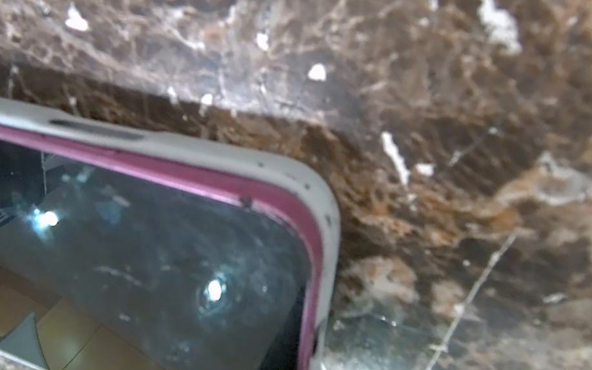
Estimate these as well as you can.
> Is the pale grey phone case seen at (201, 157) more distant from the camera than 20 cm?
no
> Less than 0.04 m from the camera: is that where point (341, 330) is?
no
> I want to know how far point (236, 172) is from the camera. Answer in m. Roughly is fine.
Close to 0.08 m.
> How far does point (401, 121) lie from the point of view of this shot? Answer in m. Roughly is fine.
0.08 m.
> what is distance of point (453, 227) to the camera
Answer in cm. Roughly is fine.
Roughly 8 cm.
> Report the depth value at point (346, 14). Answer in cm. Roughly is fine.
Looks like 7 cm.
